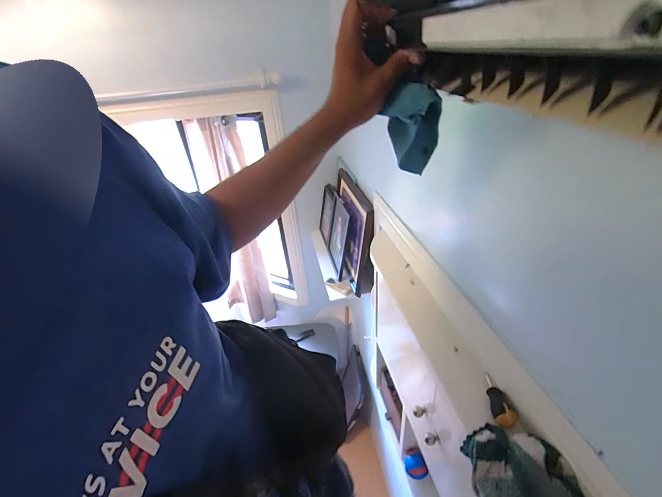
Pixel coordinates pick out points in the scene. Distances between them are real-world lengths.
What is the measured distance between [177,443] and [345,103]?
39.1cm

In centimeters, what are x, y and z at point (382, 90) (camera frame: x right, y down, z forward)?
(6.1, -18.7, 36.4)

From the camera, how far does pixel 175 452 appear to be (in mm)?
219

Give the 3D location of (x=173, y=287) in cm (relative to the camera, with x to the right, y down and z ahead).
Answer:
(-11.9, 3.0, 23.2)

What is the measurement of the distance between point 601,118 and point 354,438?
2379 mm

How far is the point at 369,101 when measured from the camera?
374mm

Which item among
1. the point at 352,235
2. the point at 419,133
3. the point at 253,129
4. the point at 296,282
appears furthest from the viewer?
the point at 296,282

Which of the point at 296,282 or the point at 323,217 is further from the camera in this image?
the point at 296,282

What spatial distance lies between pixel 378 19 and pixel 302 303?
1949 millimetres

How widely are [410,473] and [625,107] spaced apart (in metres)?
1.03

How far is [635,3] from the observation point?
0.414ft

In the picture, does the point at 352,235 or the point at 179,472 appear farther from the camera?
the point at 352,235

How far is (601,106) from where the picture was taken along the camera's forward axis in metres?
0.20

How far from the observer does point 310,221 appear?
74.48 inches

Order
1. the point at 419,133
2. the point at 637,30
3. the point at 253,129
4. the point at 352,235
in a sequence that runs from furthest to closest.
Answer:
the point at 253,129
the point at 352,235
the point at 419,133
the point at 637,30

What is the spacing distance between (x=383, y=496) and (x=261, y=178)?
216.0cm

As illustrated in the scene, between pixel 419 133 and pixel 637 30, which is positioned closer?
pixel 637 30

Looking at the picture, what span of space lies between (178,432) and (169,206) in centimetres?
17.9

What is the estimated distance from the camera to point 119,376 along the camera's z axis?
0.19 m

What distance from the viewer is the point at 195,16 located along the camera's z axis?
1265 millimetres

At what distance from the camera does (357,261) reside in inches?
52.62

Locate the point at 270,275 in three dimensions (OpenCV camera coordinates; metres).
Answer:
(-0.453, 0.201, 2.309)

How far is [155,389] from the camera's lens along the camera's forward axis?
208 mm
